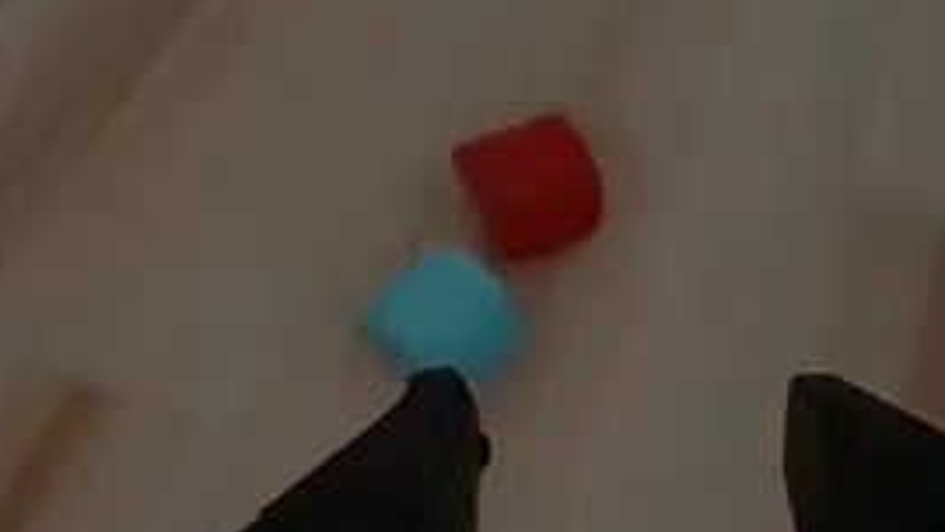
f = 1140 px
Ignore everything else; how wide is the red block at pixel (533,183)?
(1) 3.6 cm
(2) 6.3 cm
(1) 3.6 cm
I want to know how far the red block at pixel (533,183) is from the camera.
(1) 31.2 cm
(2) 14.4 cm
(1) 31.2 cm
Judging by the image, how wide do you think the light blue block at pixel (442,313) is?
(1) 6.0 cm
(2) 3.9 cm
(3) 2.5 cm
(2) 3.9 cm
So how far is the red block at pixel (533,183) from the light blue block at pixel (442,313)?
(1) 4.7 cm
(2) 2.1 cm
(1) 4.7 cm
